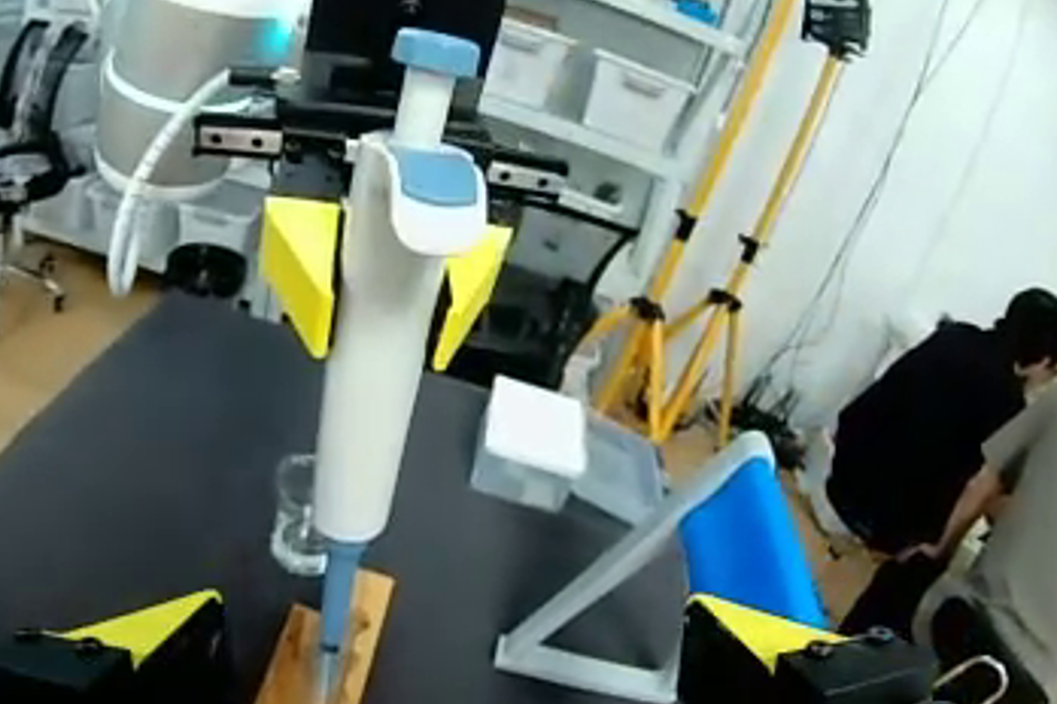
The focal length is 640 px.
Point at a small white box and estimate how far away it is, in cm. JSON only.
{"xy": [530, 459], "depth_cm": 62.9}
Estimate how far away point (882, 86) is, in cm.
185.5
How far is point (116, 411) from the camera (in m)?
0.59
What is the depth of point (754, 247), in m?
1.83
